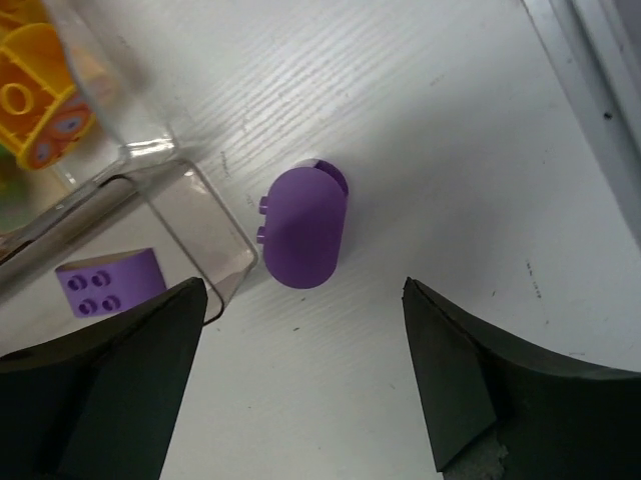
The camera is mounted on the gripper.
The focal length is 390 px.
<question>Which way should I jog the tool to line it up with the purple lego at [110, 284], left or right?</question>
<answer>left</answer>
<question>What advance is still needed to bring the fingertips level with the purple lego at [110, 284]? No need to be exact. Spell it out.</question>
<answer>forty-four millimetres</answer>
